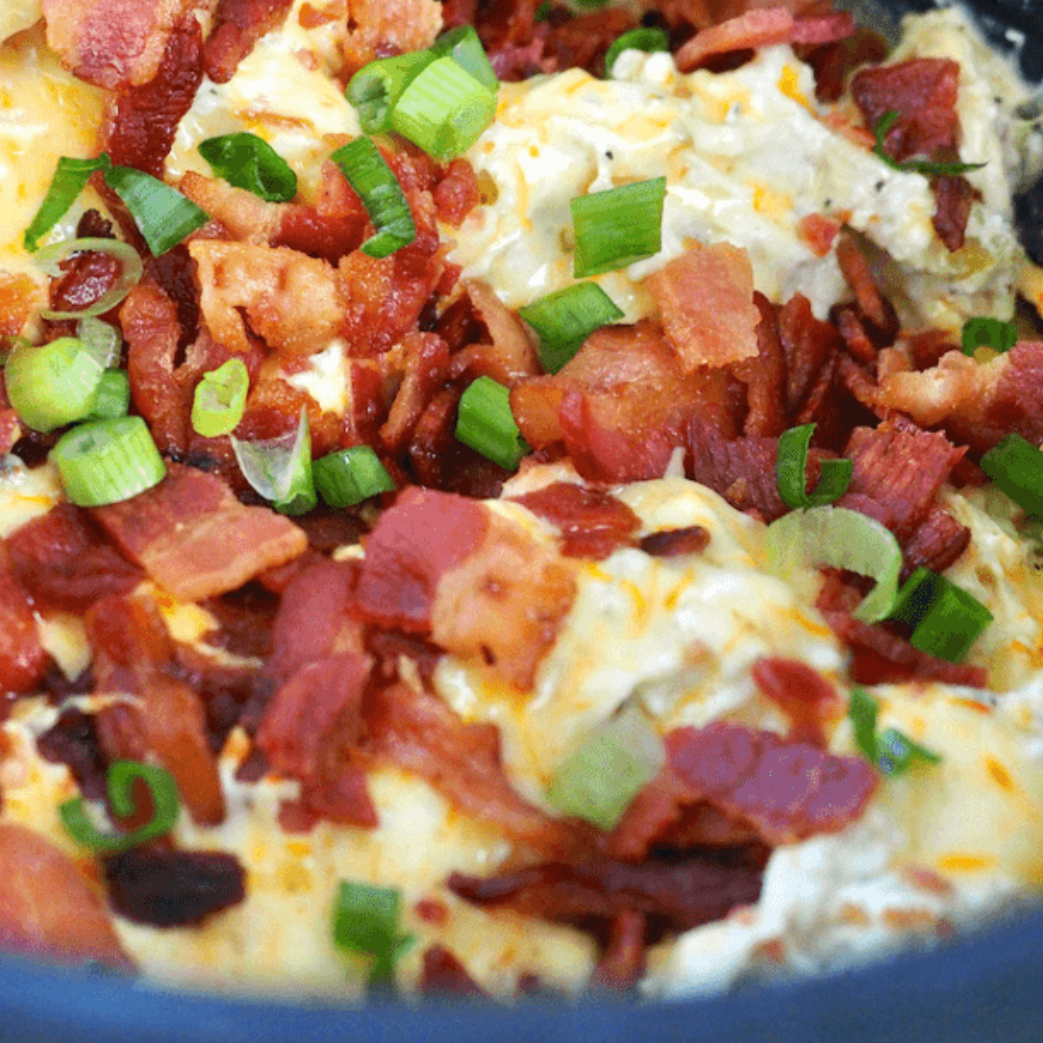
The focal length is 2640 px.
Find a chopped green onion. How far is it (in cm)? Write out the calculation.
Location: (840, 551)
Edge pixels: (778, 518), (898, 582)
Size in pixels = √((898 - 778)² + (582 - 518)²) = 136 px
Actual size ≈ 1.9 cm
Depth = focal length · actual size / size in pixels = 2640 · 1.9 / 136 = 36.9 cm
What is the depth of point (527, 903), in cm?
32.4
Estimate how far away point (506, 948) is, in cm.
32.3
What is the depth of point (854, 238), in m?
0.43
